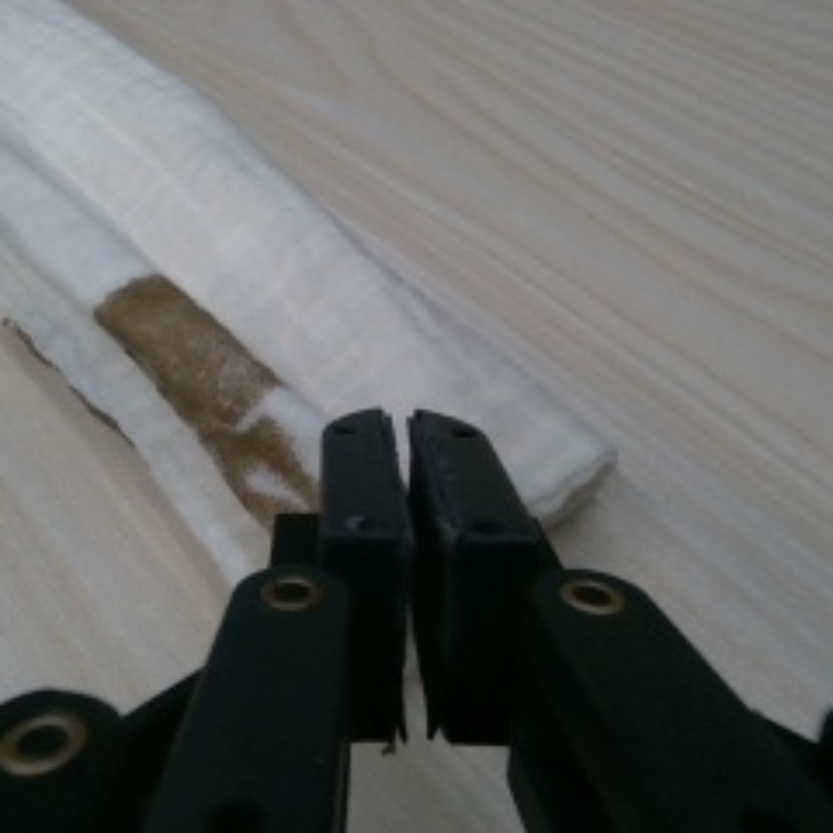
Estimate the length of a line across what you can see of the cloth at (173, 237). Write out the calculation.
Real span ≈ 6.7 cm
Edge pixels: (61, 370), (252, 145)
Apparent span = sqrt((252 - 61)^2 + (370 - 145)^2) = 295 px
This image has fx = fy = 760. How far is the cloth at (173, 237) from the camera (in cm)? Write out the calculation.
Distance = focal length * real span / apparent span = 760 * 6.7 / 295 = 17.3 cm
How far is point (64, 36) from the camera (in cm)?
20.2
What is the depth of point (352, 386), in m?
0.134
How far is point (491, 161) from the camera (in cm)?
19.2
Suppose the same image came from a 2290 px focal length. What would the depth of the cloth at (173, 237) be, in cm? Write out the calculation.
Distance = focal length * real span / apparent span = 2290 * 6.7 / 295 = 52.0 cm
